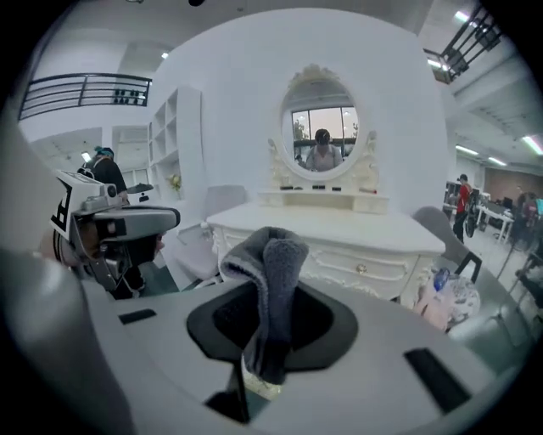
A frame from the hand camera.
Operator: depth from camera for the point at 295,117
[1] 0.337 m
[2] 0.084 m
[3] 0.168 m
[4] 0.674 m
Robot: [4] 0.674 m
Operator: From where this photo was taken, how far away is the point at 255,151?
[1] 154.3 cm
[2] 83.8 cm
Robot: [2] 83.8 cm
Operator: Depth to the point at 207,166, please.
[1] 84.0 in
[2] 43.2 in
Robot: [2] 43.2 in
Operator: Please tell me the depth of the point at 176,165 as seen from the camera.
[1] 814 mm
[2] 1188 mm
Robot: [2] 1188 mm
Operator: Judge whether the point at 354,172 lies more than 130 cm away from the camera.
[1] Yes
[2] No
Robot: [2] No
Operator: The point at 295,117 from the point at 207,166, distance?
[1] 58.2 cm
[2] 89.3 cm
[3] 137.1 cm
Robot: [2] 89.3 cm
